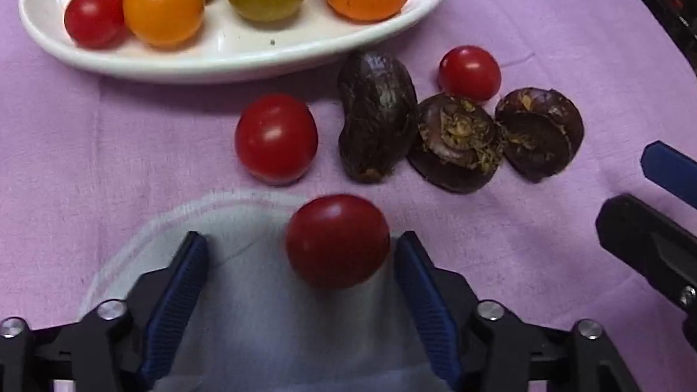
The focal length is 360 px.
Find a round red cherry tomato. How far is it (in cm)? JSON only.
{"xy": [336, 241], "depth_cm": 10.1}
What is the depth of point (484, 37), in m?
0.19
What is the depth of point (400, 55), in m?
0.17
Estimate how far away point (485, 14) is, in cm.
19.8
